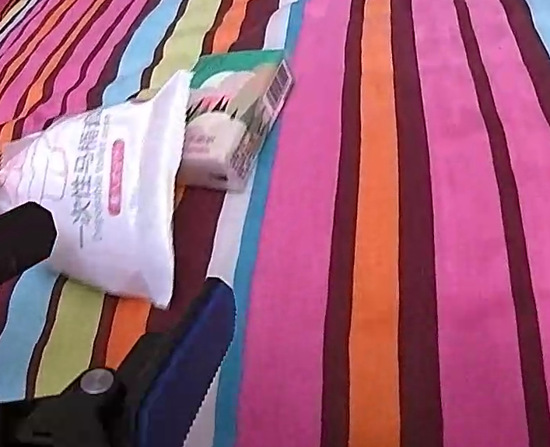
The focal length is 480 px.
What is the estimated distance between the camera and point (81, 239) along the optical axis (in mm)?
186

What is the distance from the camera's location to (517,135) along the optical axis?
0.581 ft

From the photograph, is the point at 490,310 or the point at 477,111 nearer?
the point at 490,310

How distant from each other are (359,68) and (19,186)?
17.5 centimetres

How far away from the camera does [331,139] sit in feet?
0.685

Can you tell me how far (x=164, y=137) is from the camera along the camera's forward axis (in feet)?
0.606

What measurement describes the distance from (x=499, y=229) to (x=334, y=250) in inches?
2.40

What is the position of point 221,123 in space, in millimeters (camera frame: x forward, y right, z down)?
(200, -24, -42)

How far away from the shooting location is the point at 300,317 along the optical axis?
0.548ft

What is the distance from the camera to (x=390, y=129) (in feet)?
0.660

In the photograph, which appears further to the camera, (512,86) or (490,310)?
(512,86)

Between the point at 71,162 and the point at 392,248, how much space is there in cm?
13.3

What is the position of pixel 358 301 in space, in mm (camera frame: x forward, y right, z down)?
(163, 28, 27)

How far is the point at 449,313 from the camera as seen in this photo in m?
0.148

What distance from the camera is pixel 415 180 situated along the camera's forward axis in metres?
0.182

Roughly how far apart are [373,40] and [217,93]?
0.095 metres

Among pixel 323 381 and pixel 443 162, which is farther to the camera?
pixel 443 162

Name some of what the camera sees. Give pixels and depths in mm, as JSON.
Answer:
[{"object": "bedspread", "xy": [544, 35], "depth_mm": 205}]
